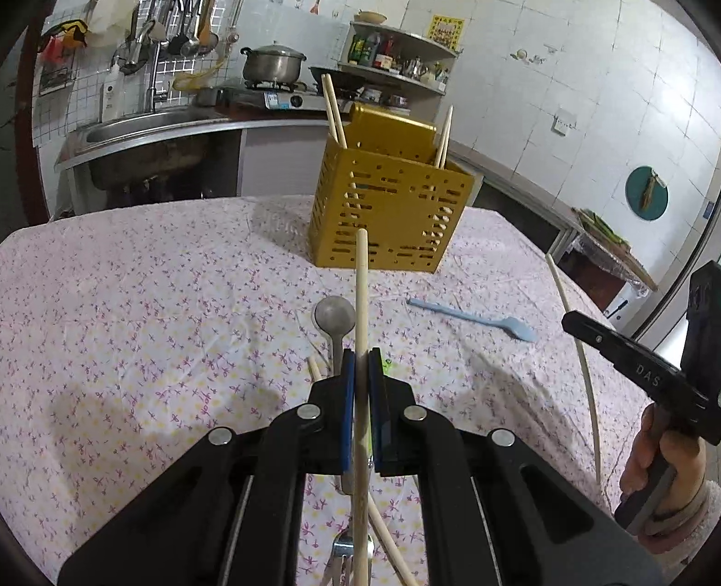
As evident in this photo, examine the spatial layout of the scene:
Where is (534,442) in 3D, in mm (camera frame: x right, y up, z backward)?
(153, -133, -190)

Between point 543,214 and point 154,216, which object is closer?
point 154,216

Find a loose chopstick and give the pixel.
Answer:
[388, 542]

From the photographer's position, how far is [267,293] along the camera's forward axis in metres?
0.247

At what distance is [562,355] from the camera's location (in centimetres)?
28.7

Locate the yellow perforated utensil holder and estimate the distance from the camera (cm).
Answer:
(388, 211), 26.9 cm

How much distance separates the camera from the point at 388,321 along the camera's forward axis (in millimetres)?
261

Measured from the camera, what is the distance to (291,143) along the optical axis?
0.983 meters

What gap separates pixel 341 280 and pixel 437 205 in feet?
0.414

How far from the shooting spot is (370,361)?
0.366ft

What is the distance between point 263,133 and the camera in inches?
33.06

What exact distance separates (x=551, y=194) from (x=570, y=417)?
1.687 m

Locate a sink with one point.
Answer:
[144, 128]

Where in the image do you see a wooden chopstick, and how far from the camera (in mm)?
(360, 289), 139 mm

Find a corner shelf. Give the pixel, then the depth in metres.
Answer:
[397, 50], 1.331 metres

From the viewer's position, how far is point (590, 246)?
40.37 inches

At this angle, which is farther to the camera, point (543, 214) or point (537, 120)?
point (537, 120)

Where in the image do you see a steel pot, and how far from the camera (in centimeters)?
(271, 64), 79.3 centimeters

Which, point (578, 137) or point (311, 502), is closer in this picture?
point (311, 502)

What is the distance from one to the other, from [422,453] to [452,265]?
33.2 centimetres

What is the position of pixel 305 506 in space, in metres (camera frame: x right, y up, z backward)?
(-0.032, -0.124, -0.128)

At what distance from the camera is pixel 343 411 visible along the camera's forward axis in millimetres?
79

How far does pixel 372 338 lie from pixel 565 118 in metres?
1.878
